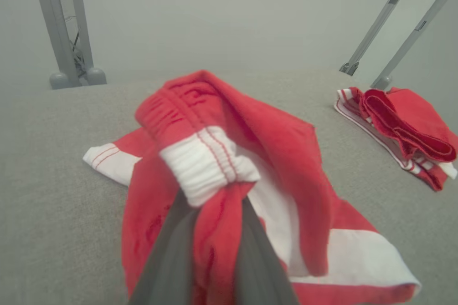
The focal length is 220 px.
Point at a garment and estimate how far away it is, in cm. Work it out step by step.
Pixel: (423, 144)
Edge pixels: (366, 92), (457, 172)
Size in pixels = √((457 − 366)² + (172 − 92)²) = 121 px
Physical size ≈ 15.9 cm
Depth = focal length × physical size ÷ size in pixels = 220 × 15.9 ÷ 121 = 28.9 cm
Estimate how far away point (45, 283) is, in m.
0.125
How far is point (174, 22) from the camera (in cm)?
51.5
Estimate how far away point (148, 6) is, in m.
0.467
